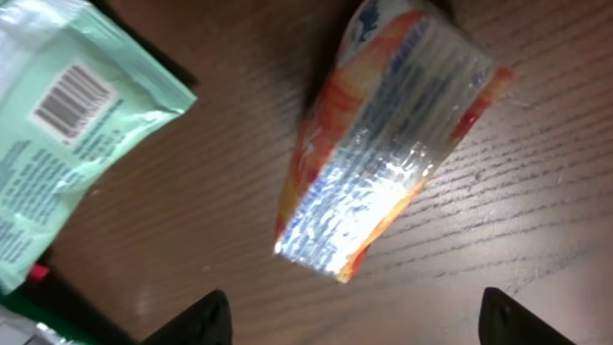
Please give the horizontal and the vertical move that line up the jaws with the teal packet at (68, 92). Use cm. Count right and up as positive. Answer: -9.1, +4.5
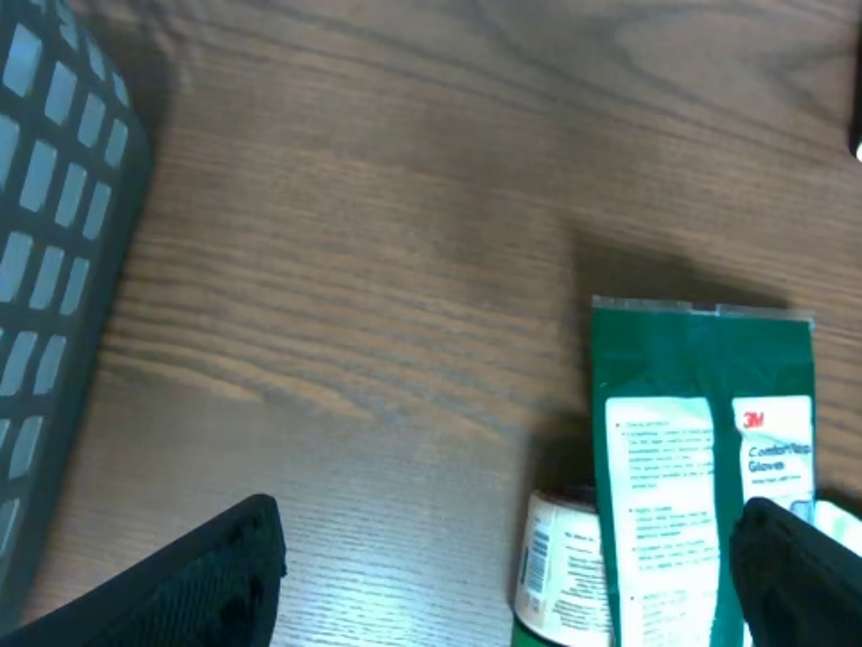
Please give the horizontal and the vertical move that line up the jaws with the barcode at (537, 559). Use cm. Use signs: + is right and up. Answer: +1.6, -14.2
